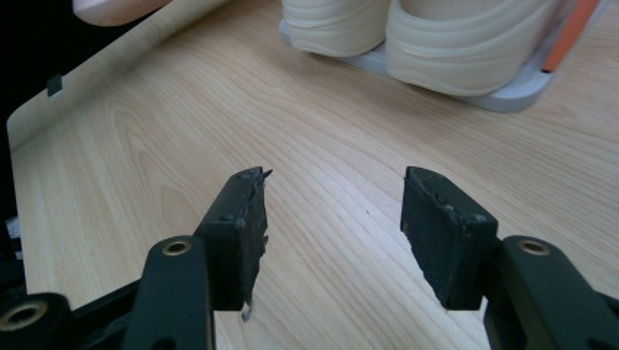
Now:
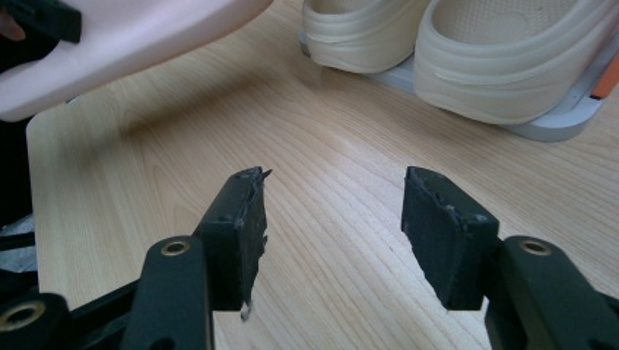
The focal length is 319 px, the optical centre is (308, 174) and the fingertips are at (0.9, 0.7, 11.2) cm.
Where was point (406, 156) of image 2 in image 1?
[381, 131]
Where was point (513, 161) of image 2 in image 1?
[476, 130]
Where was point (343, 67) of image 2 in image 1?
[321, 51]
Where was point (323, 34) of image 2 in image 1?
[301, 19]
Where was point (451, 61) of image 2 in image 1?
[417, 37]
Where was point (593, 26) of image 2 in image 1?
[539, 4]
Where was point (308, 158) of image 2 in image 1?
[290, 137]
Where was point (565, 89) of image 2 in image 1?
[519, 63]
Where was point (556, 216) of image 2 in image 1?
[514, 175]
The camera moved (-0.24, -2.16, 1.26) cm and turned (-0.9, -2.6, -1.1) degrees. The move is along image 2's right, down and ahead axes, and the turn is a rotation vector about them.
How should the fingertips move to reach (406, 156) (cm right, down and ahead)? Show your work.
In image 1: (381, 131)
Lens distortion: small
Corrected for the turn = (381, 131) rotated by (0.9, 2.6, 1.1) degrees = (397, 127)
Parallax in y = 127 − 156 = -29 px
Pixels from centre = 127 − 174 = -47 px
Depth = (focal length × move down − pixels from centre × move ahead) / parallax = (319 × (-2.16) − (-47) × 1.26) / (-29) = (-689.04 − (-59.22)) / (-29) = -629.82 / (-29) = 21.7 cm
Right of the camera = (x − centre x) × depth / focal length = (406 − 308) × 21.7 / 319 = 6.7 cm
Down from the camera = (y − centre y) × depth / focal length = (156 − 174) × 21.7 / 319 = -1.2 cm
Offset = (right, down, depth) − fingertips = (6.7, -1.2, 21.7) − (0.9, 0.7, 11.2) = (5.8, -1.9, 10.5) cm
If I closed now, would that point be between the fingertips? no
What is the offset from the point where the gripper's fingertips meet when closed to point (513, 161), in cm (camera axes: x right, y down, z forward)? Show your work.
In image 1: (476, 130)
Lens distortion: small
Corrected for the turn = (476, 130) rotated by (0.9, 2.6, 1.1) degrees = (496, 127)
Parallax in y = 127 − 161 = -34 px
Pixels from centre = 127 − 174 = -47 px
Depth = (focal length × move down − pixels from centre × move ahead) / parallax = (319 × (-2.16) − (-47) × 1.26) / (-34) = (-689.04 − (-59.22)) / (-34) = -629.82 / (-34) = 18.5 cm
Right of the camera = (x − centre x) × depth / focal length = (513 − 308) × 18.5 / 319 = 11.9 cm
Down from the camera = (y − centre y) × depth / focal length = (161 − 174) × 18.5 / 319 = -0.8 cm
Offset = (right, down, depth) − fingertips = (11.9, -0.8, 18.5) − (0.9, 0.7, 11.2) = (11.0, -1.5, 7.3) cm
If I closed now, would that point be between the fingertips? no
